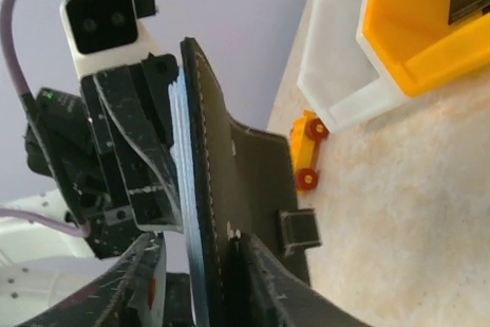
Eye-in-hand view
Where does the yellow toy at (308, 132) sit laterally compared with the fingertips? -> Right by 12.4 centimeters
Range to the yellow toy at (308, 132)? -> 56.0 centimeters
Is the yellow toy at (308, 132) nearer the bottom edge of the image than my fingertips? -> No
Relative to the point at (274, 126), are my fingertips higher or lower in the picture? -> Lower
